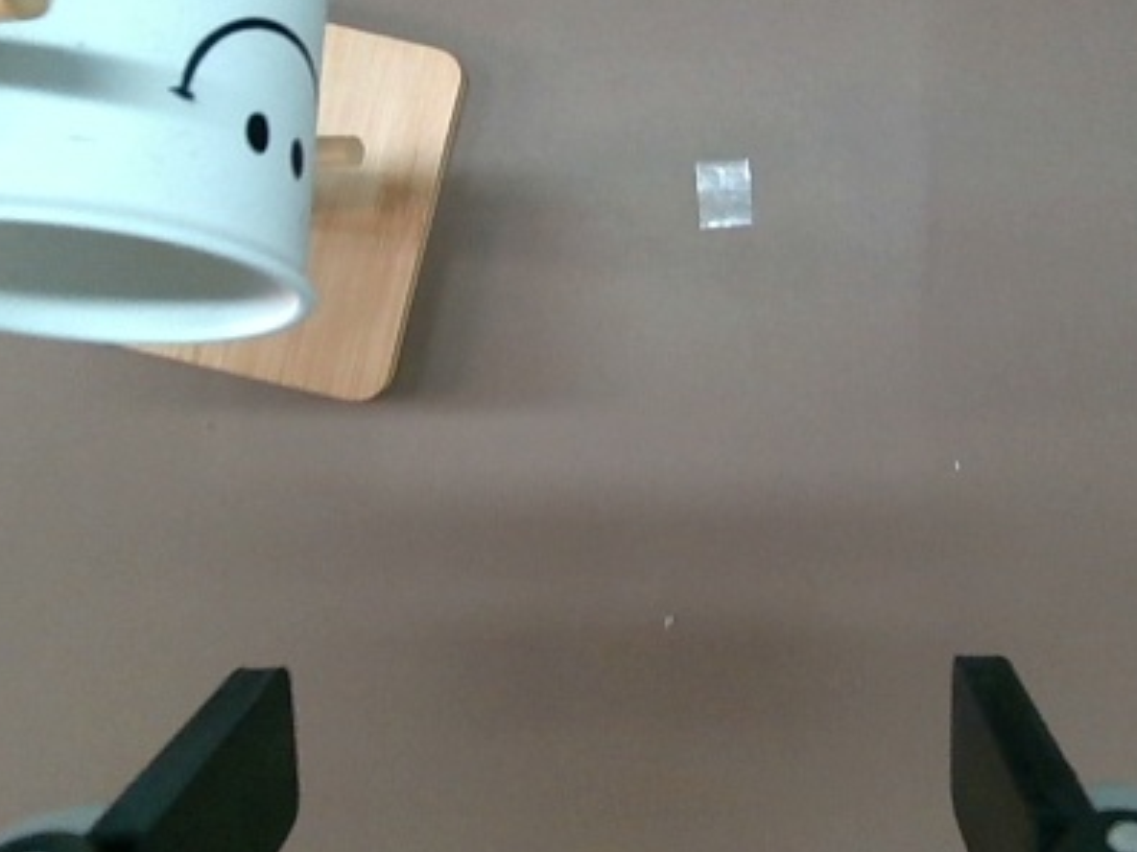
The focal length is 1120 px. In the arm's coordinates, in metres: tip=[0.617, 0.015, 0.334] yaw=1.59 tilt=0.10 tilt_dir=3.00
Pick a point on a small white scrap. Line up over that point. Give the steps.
Small white scrap: pixel (726, 182)
Going straight down, the gripper lands at: (667, 416)
Gap right in the image: about 0.029 m
Gap up in the image: about 0.103 m
Image right, in the arm's axes = (cos(yaw), sin(yaw)) = (cos(1.59), sin(1.59)) = (-0.019, 1.000)
Image up, in the arm's axes = (-sin(yaw), cos(yaw)) = (-1.000, -0.019)
Move = gap right * image right + gap up * image up = 0.029 * (-0.019, 1.000) + 0.103 * (-1.000, -0.019) = (-0.104, 0.027) m
Target = tip + move = (0.617, 0.015) + (-0.104, 0.027) = (0.513, 0.042) m
Length of the move = sqrt((-0.104)^2 + 0.027^2) = 0.107 m
Lined up to begin with (within 0.02 m)? 0.107 >= 0.02, so no
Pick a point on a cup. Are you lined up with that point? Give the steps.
Cup: pixel (93, 168)
Going straight down, the gripper lands at: (667, 416)
Gap right in the image: about -0.100 m
Gap up in the image: about 0.083 m
Image right, in the arm's axes = (cos(yaw), sin(yaw)) = (cos(1.59), sin(1.59)) = (-0.019, 1.000)
Image up, in the arm's axes = (-sin(yaw), cos(yaw)) = (-1.000, -0.019)
Move = gap right * image right + gap up * image up = -0.100 * (-0.019, 1.000) + 0.083 * (-1.000, -0.019) = (-0.081, -0.102) m
Target = tip + move = (0.617, 0.015) + (-0.081, -0.102) = (0.536, -0.087) m
Length of the move = sqrt((-0.081)^2 + (-0.102)^2) = 0.130 m
Lined up (within 0.02 m)? 0.130 >= 0.02, so no
